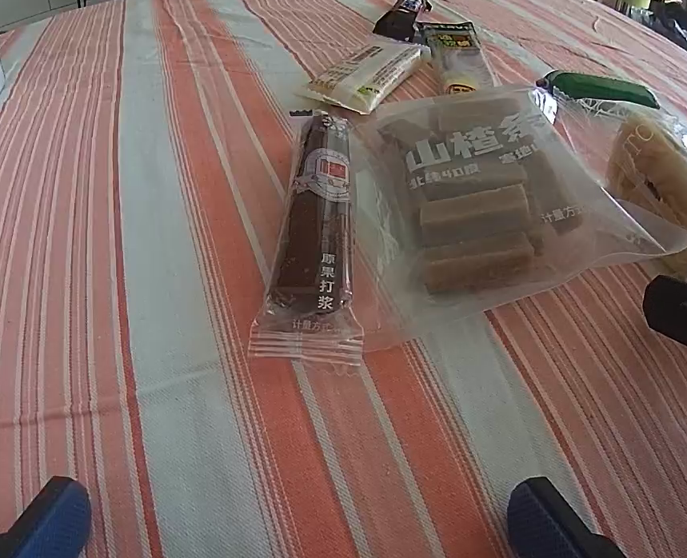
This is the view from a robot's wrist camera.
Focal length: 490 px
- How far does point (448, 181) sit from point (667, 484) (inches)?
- The distance of point (667, 484) from point (448, 181) is about 4.8 inches.
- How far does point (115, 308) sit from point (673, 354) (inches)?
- The distance of point (673, 354) from point (115, 308) is about 7.6 inches.
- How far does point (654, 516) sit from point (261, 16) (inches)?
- The distance of point (261, 16) from point (654, 516) is about 15.9 inches.
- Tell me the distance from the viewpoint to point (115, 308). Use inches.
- Point (115, 308) lies at roughly 5.6 inches from the camera.
